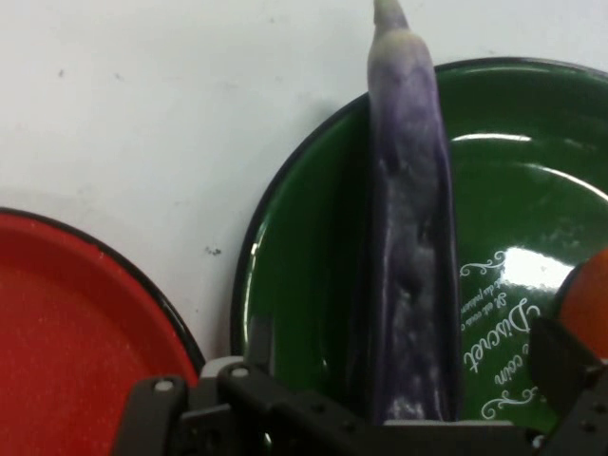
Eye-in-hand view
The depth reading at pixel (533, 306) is 235 mm.
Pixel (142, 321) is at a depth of 229 mm.
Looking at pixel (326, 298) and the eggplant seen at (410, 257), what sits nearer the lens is the eggplant seen at (410, 257).
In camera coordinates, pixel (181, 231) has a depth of 266 mm.
